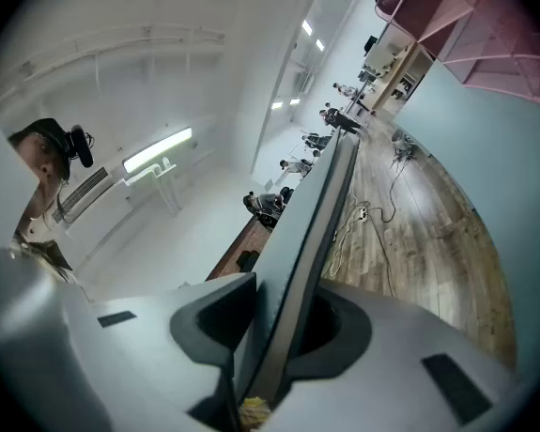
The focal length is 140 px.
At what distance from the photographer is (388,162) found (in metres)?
1.53

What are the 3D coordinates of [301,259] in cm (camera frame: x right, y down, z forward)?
(1.6, 2.3, 7.1)

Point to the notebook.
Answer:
(303,249)

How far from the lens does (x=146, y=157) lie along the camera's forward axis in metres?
1.55

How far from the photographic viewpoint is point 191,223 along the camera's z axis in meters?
2.71

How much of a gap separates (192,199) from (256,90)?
102.70 inches

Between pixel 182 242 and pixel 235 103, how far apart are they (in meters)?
2.96

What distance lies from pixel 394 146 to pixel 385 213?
0.99 m

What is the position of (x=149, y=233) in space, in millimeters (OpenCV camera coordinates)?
(-2380, 376, 2361)

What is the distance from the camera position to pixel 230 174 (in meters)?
3.65

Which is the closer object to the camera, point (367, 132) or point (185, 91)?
point (185, 91)

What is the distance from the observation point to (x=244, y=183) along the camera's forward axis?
3.61m

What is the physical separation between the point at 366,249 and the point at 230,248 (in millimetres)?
2319

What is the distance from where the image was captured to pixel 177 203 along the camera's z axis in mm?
2505

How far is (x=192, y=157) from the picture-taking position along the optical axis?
274.5 cm

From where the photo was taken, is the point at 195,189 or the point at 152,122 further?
the point at 195,189

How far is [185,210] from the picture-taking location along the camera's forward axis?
2807 mm

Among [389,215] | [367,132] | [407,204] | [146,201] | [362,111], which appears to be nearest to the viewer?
[407,204]
